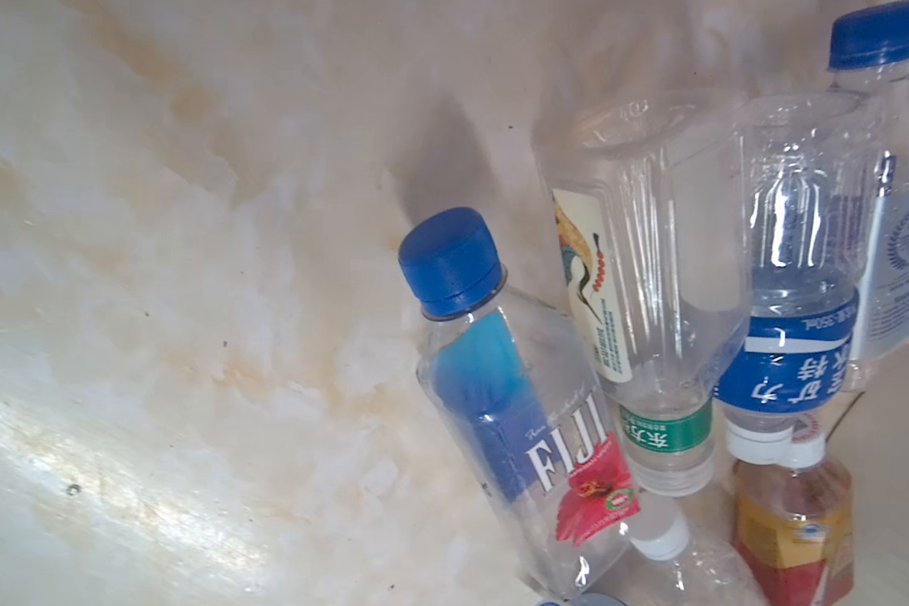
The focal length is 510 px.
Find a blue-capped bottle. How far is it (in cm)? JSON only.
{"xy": [508, 380], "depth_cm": 17.3}
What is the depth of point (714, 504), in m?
0.338
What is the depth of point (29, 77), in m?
0.135
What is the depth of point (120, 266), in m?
0.157
